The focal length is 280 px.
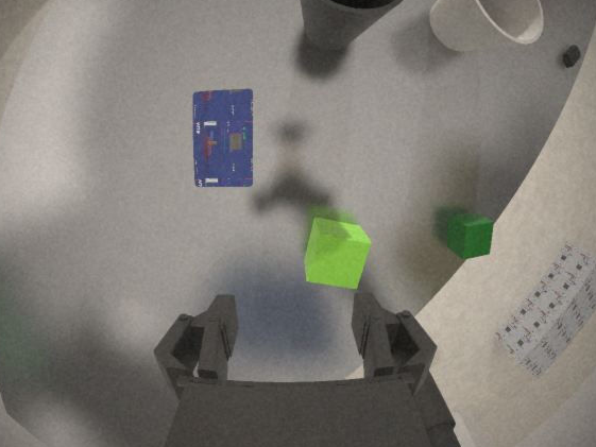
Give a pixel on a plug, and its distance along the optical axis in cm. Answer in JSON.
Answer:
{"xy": [571, 56], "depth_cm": 19.1}

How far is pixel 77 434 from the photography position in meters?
0.424

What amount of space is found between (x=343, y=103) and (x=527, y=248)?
1.576 metres

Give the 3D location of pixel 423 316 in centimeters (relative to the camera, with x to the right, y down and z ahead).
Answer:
(63.1, 47.4, 128.5)

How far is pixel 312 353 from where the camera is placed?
30.9 cm

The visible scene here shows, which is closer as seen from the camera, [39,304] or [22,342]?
[39,304]

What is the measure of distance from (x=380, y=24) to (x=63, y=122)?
13.23 inches

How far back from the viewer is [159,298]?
0.927ft

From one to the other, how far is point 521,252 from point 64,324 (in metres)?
1.790

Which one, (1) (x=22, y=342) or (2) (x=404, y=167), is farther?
(1) (x=22, y=342)

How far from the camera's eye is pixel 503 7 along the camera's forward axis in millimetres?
152

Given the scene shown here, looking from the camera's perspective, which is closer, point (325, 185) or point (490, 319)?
point (325, 185)

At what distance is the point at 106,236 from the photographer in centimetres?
25.8

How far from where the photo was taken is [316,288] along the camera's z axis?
28.1cm

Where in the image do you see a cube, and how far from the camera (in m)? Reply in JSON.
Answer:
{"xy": [336, 254], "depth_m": 0.222}

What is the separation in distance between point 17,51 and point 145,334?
1763 millimetres

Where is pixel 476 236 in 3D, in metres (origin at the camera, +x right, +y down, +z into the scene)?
(0.168, 0.013, 0.232)

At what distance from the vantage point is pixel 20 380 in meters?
0.368

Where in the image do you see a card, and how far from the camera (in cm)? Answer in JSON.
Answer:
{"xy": [223, 138], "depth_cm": 23.2}

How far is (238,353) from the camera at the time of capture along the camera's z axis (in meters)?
0.307
